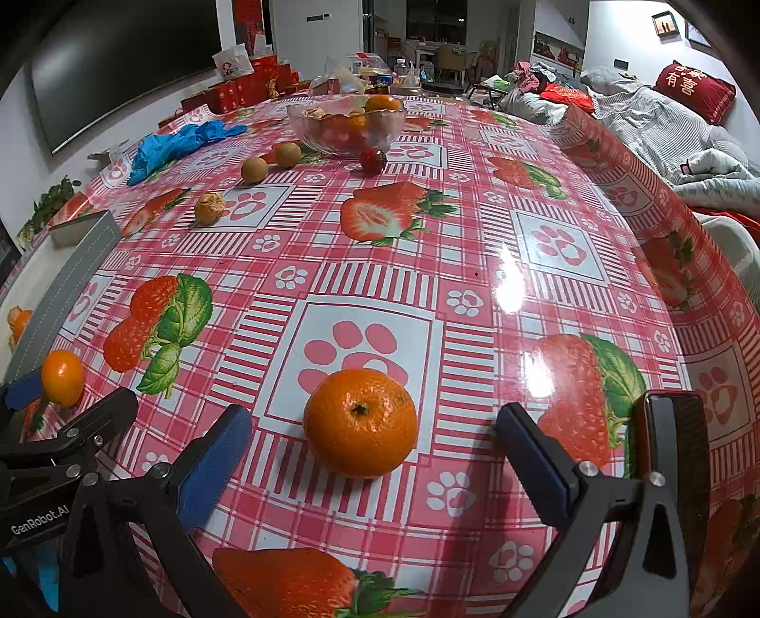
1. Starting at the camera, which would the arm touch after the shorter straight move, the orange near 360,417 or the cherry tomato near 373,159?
the orange
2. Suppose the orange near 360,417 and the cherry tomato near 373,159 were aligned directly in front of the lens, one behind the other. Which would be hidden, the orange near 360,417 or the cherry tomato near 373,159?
the cherry tomato
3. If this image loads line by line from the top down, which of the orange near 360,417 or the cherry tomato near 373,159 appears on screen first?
the cherry tomato
